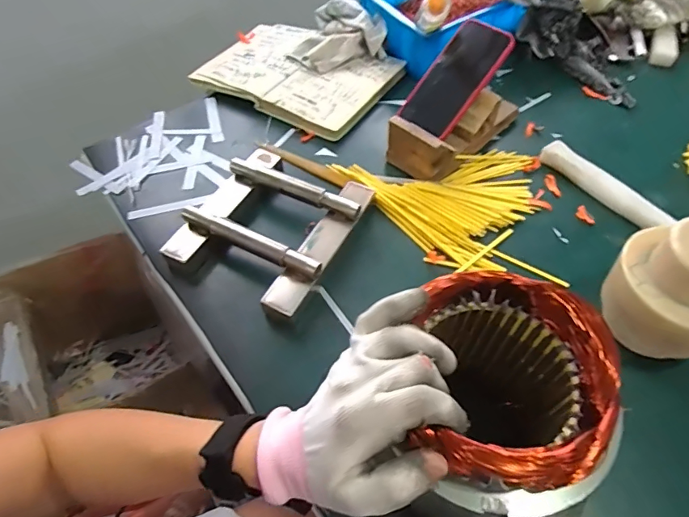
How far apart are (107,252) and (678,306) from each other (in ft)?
3.061

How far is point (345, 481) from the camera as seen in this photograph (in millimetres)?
253

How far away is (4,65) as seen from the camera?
4.310ft

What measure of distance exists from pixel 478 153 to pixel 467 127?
0.043 metres

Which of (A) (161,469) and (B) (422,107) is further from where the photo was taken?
(B) (422,107)

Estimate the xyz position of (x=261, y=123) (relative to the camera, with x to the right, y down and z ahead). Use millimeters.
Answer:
(-122, -199, 673)

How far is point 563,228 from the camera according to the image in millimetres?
550

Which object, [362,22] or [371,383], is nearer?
[371,383]

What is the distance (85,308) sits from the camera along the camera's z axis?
977 millimetres

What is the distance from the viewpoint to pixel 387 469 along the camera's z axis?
0.242 metres

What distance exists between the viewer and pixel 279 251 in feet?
1.593

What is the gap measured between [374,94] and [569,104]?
0.295 m

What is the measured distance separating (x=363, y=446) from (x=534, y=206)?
1.402 ft

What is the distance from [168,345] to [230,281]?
641 mm

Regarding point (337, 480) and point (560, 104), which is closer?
point (337, 480)

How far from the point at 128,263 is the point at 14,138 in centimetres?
94.4

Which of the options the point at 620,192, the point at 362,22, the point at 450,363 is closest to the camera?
the point at 450,363

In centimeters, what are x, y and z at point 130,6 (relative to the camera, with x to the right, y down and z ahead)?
(-61.4, -72.6, 131.9)

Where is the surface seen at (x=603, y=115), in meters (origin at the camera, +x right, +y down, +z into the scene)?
(0.381, -0.210, 0.674)

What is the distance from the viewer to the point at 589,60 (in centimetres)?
70.1

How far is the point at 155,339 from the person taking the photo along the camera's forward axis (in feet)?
3.578

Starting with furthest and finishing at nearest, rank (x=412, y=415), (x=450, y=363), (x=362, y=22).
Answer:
1. (x=362, y=22)
2. (x=450, y=363)
3. (x=412, y=415)

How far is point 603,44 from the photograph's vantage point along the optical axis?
2.298 ft
